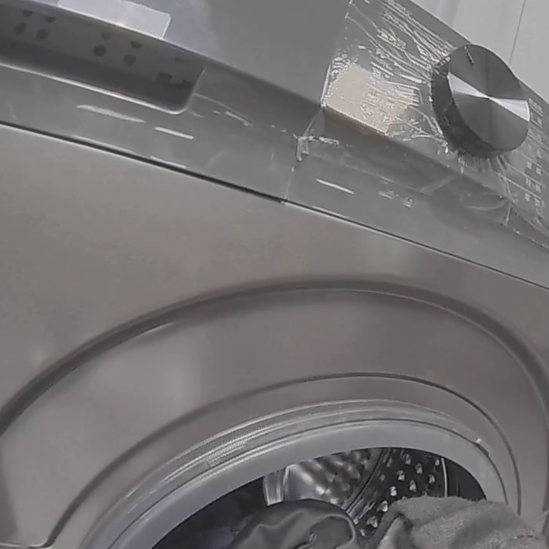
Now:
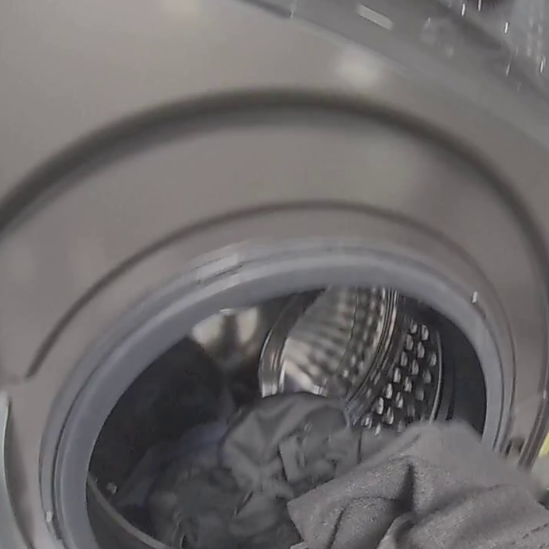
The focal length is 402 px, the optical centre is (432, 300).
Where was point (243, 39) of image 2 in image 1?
[240, 231]
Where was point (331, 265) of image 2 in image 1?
[338, 433]
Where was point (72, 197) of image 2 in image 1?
[80, 388]
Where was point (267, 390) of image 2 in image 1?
[271, 499]
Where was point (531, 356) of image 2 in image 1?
[536, 478]
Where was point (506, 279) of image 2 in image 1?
[509, 413]
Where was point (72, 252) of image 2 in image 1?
[84, 437]
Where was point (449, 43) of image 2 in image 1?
[447, 205]
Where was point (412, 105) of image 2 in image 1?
[413, 274]
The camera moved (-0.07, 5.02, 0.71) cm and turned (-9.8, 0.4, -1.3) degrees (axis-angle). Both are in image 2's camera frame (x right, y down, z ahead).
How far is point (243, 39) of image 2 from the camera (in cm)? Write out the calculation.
In image 1: (240, 231)
Lens distortion: too large to triangulate
Depth by eye ≈ 13.5 cm
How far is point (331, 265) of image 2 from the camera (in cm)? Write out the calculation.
In image 1: (338, 433)
Lens distortion: too large to triangulate
Depth by eye ≈ 19.6 cm
